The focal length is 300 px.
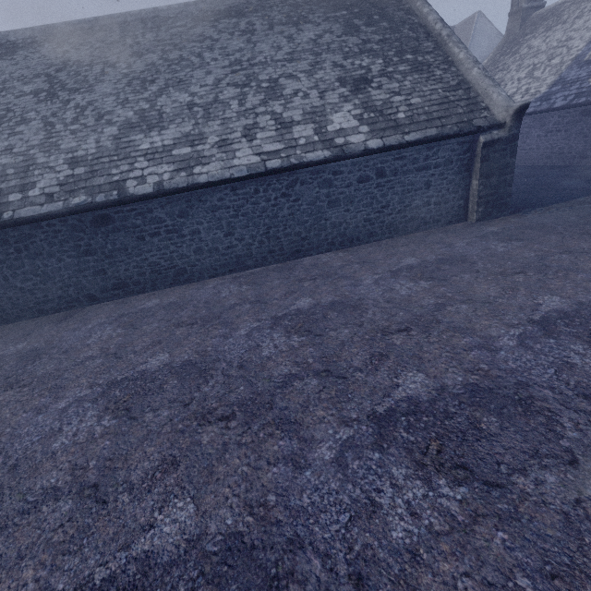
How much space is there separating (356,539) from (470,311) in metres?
4.32

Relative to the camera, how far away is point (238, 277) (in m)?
9.28

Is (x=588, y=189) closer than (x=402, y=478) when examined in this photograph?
No

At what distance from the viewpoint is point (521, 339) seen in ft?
15.0

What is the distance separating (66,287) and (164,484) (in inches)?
322

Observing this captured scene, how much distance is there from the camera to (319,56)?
10.2 m

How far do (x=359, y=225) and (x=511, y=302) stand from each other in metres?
5.24

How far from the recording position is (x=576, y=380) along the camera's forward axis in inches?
147

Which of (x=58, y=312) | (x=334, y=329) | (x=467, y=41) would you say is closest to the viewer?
(x=334, y=329)

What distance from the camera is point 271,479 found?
3.28 meters

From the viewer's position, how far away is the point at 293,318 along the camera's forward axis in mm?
6398

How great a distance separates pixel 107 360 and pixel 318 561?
5.57 meters

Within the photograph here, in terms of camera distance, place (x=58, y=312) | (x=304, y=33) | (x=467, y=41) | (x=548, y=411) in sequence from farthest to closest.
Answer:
(x=467, y=41) > (x=304, y=33) > (x=58, y=312) > (x=548, y=411)

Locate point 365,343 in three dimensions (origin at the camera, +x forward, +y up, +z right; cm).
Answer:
(518, -83, 122)

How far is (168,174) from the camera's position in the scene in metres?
8.42

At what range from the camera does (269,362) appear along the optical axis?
5164 millimetres

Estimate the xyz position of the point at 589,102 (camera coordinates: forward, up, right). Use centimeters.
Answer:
(1405, 920, 1399)

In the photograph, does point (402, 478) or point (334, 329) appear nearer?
point (402, 478)

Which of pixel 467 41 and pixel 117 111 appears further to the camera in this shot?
pixel 467 41

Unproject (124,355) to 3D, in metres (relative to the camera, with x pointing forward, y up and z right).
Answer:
(6.26, -1.26, -3.63)

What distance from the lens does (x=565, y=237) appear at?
7.63 metres

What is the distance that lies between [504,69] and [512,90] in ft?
11.2

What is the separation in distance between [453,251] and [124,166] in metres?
9.66
